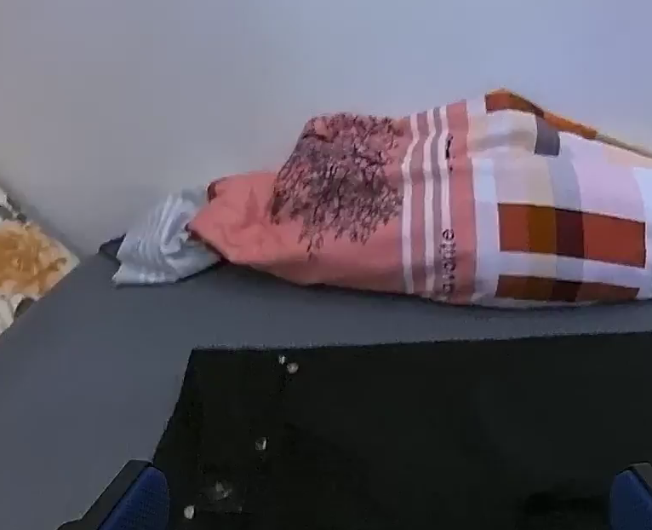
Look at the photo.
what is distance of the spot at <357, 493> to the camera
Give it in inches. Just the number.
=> 13
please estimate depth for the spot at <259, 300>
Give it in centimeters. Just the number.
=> 60
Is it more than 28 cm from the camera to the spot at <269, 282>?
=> Yep.
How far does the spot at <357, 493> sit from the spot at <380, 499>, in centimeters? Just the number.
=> 2
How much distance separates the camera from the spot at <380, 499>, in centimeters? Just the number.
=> 32
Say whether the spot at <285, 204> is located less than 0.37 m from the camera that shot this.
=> Nope.
